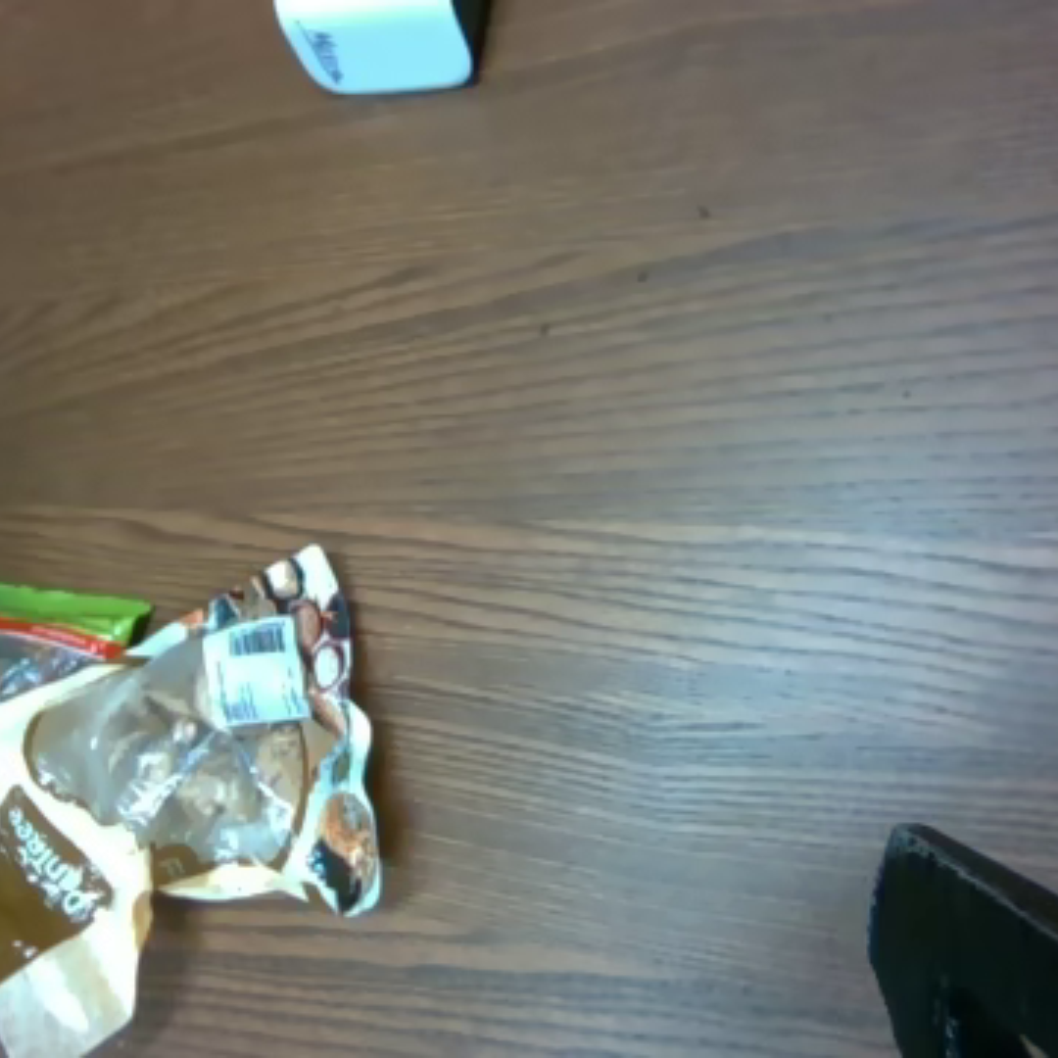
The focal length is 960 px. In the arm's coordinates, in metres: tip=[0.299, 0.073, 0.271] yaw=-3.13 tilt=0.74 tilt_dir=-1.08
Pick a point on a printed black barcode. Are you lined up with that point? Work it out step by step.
Printed black barcode: at (260, 642)
Spot straight below the gripper: (711, 773)
Offset right in the image ≈ -0.181 m
Offset up in the image ≈ 0.053 m
Image right, in the arm's axes = (cos(yaw), sin(yaw)) = (cos(-3.13), sin(-3.13)) = (-1.000, -0.012)
Image up, in the arm's axes = (-sin(yaw), cos(yaw)) = (0.012, -1.000)
Move = offset right × image right + offset up × image up = -0.181 × (-1.000, -0.012) + 0.053 × (0.012, -1.000) = (0.182, -0.051) m
New position = tip + move = (0.299, 0.073) + (0.182, -0.051) = (0.481, 0.022) m
Length of the move = √(0.182² + (-0.051)²) = 0.189 m
Lined up (within 0.02 m)? 0.189 ≥ 0.02, so no
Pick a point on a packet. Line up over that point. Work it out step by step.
Packet: at (51, 886)
Spot straight below the gripper: (711, 773)
Offset right in the image ≈ -0.271 m
Offset up in the image ≈ -0.051 m
Image right, in the arm's axes = (cos(yaw), sin(yaw)) = (cos(-3.13), sin(-3.13)) = (-1.000, -0.012)
Image up, in the arm's axes = (-sin(yaw), cos(yaw)) = (0.012, -1.000)
Move = offset right × image right + offset up × image up = -0.271 × (-1.000, -0.012) + (-0.051) × (0.012, -1.000) = (0.270, 0.054) m
New position = tip + move = (0.299, 0.073) + (0.270, 0.054) = (0.569, 0.127) m
Length of the move = √(0.270² + 0.054²) = 0.275 m
Lined up before the move (within 0.02 m)? 0.275 ≥ 0.02, so no
